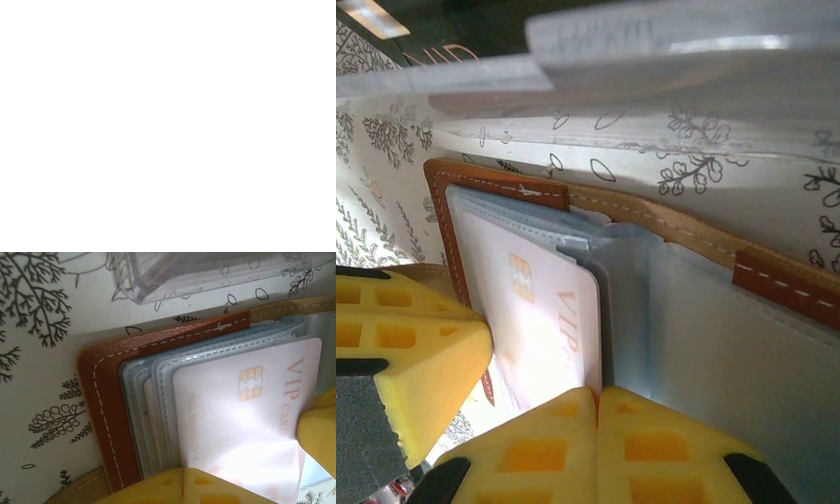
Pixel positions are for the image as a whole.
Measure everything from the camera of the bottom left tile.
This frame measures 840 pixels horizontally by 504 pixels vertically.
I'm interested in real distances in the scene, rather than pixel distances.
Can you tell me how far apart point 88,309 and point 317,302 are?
8.3 cm

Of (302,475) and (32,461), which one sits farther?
(302,475)

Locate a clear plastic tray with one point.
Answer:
[227,258]

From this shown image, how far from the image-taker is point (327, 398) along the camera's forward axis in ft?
0.327

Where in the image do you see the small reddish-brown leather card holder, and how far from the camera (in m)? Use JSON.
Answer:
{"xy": [99, 415], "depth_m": 0.075}

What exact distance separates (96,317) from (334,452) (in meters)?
0.088

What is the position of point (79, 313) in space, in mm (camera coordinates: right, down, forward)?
(-22, -16, 66)

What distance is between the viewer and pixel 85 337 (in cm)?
6.9

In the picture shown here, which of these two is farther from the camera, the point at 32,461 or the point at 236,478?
the point at 236,478

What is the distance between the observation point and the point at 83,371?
6.9 cm

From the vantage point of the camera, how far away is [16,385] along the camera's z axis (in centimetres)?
6.5

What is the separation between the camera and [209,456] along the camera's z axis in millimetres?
91

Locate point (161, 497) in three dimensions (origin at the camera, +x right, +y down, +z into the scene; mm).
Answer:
(-2, 33, 70)

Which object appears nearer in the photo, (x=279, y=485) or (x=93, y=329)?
(x=93, y=329)

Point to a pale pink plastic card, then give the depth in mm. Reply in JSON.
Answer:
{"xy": [240, 418], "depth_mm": 89}

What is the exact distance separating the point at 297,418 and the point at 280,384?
0.019 metres

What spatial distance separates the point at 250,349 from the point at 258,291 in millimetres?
23

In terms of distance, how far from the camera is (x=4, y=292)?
5.7cm

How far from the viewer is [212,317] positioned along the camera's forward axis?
82 millimetres

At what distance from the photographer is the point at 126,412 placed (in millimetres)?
78
